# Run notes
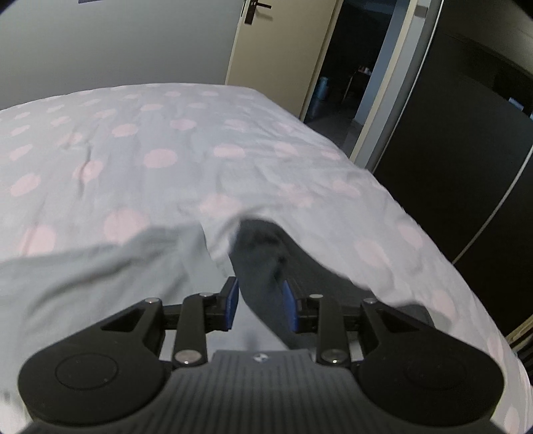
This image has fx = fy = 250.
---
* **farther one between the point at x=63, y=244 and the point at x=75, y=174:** The point at x=75, y=174.
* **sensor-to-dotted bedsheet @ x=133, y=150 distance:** 44.7 centimetres.
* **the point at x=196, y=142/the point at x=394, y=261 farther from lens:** The point at x=196, y=142.
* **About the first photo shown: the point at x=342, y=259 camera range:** 37.4 centimetres.
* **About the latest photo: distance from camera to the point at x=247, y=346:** 22.7 centimetres.
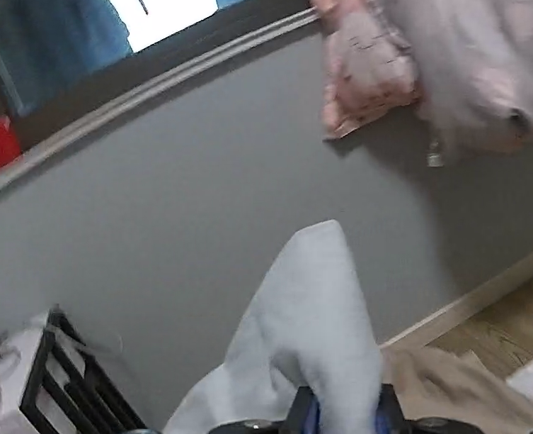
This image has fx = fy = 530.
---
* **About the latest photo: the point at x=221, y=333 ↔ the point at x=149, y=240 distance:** 28.2 centimetres.
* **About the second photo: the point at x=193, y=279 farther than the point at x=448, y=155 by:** 17.1 centimetres.
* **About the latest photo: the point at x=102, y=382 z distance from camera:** 114.3 centimetres.
